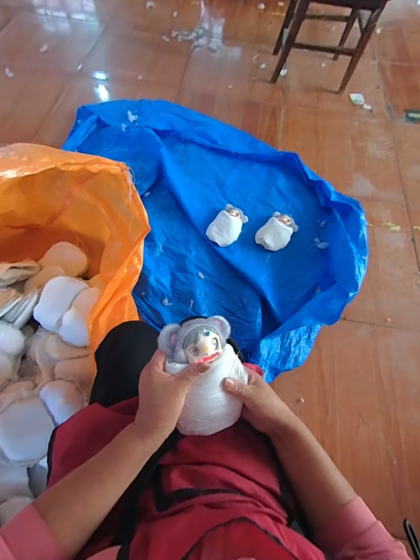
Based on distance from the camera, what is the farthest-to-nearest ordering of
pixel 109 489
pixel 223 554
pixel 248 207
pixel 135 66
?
pixel 135 66
pixel 248 207
pixel 109 489
pixel 223 554

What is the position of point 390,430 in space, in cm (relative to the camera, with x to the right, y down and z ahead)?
(56.6, 47.4, 77.3)

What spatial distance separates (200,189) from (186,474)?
3.265 feet

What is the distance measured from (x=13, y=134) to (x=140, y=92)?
681 mm

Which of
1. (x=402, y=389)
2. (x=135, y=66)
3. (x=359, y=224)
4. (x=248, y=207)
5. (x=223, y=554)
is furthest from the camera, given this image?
(x=135, y=66)

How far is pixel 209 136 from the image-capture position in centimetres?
120.2

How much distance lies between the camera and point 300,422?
0.38 m

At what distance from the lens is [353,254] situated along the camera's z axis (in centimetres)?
86.5

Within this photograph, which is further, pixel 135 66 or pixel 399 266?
pixel 135 66

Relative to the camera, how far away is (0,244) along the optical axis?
88.6cm

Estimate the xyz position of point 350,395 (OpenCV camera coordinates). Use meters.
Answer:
(0.463, 0.380, 0.812)

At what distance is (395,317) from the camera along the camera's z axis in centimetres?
91.5

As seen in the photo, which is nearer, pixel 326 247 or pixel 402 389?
pixel 402 389

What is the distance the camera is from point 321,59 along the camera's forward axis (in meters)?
1.46

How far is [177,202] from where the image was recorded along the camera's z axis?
41.81 inches

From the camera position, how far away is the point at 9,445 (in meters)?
0.53

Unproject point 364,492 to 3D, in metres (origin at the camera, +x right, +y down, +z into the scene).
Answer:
(0.446, 0.617, 0.712)

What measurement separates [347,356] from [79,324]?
87.9 cm

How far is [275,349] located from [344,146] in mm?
1125

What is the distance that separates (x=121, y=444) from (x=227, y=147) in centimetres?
122.5

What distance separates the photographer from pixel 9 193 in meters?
0.62

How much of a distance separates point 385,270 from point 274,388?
65.5cm

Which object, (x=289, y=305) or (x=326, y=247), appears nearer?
(x=289, y=305)
